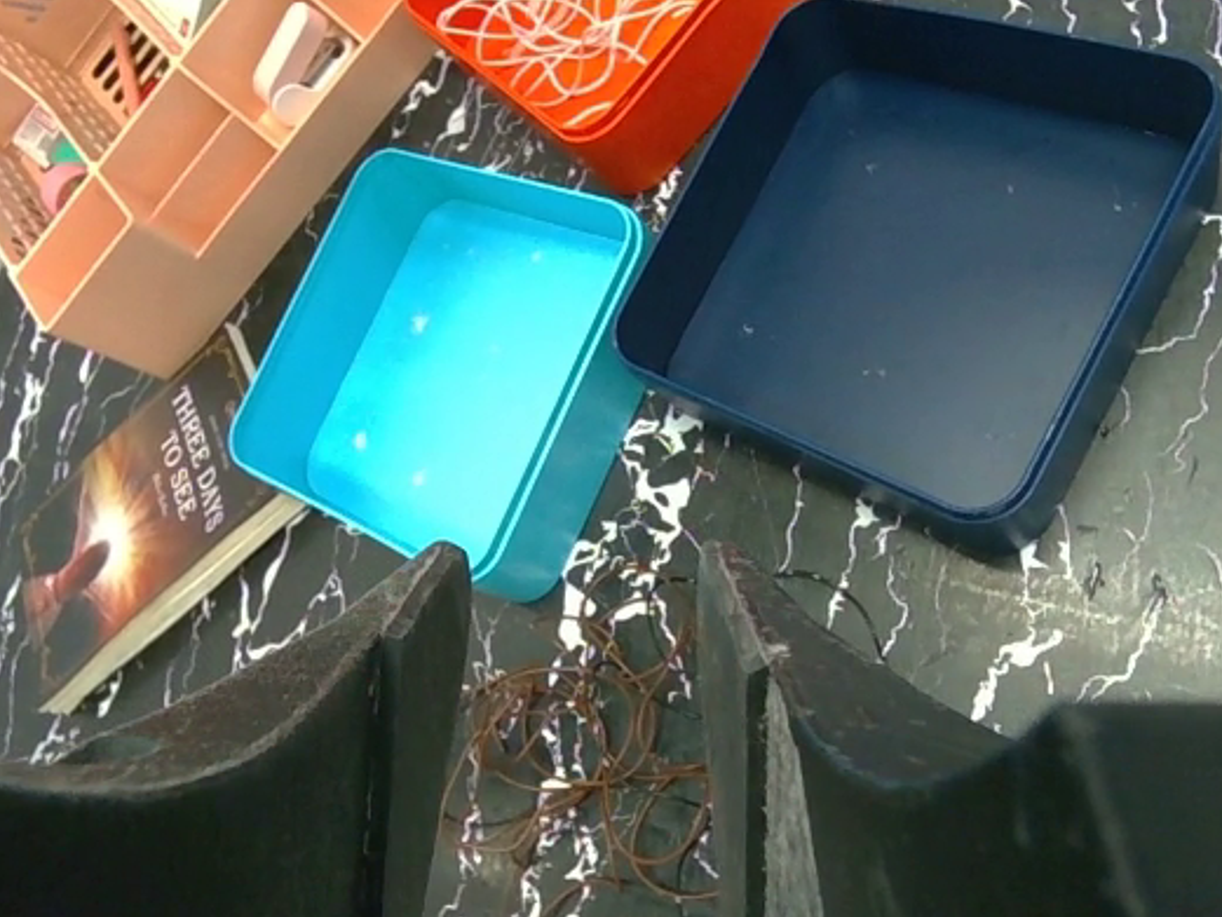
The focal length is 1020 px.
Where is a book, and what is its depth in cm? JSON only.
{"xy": [155, 517], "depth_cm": 59.8}
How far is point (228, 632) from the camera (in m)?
0.562
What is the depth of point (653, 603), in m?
0.451
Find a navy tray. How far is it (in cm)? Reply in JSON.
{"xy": [922, 247], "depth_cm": 43.9}
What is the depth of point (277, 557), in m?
0.561
